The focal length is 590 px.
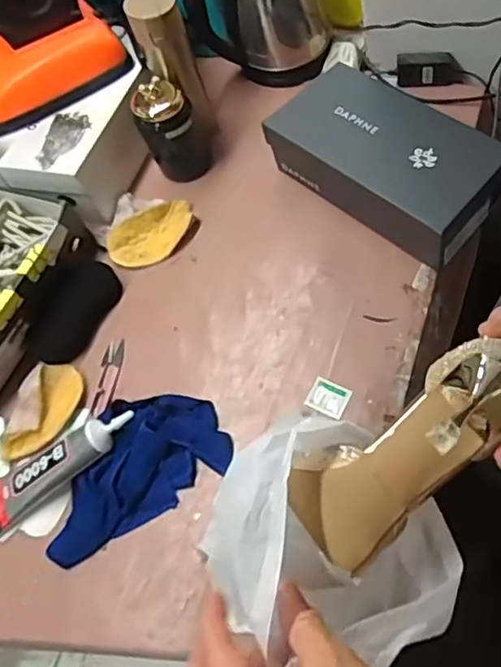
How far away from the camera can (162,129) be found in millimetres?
782

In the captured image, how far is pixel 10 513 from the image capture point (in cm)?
72.4

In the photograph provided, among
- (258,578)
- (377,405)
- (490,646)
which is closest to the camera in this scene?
(258,578)

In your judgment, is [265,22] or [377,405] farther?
[265,22]

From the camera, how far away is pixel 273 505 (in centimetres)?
38.5

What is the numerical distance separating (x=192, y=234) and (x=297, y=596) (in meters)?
0.540

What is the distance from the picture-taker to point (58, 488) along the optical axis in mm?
717

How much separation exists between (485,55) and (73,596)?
2.675ft

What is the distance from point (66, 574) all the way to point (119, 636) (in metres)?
0.082

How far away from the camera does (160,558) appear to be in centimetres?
67.2

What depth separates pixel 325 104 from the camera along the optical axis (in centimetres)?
74.3

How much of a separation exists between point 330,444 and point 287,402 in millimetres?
303

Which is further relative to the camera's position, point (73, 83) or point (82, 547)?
point (73, 83)

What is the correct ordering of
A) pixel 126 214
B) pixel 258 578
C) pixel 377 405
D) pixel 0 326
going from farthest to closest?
pixel 126 214 → pixel 0 326 → pixel 377 405 → pixel 258 578

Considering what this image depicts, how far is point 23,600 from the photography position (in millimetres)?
700

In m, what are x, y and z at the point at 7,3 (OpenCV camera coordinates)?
(-0.301, -0.421, 0.747)

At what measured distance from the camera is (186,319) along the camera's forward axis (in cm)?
78.3

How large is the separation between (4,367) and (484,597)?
0.813m

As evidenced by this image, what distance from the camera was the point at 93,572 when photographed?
68.9cm

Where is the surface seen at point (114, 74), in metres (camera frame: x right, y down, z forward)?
(-0.187, -0.369, 0.824)

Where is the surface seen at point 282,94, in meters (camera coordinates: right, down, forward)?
(0.052, -0.398, 0.927)

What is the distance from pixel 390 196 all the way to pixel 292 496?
0.399 m
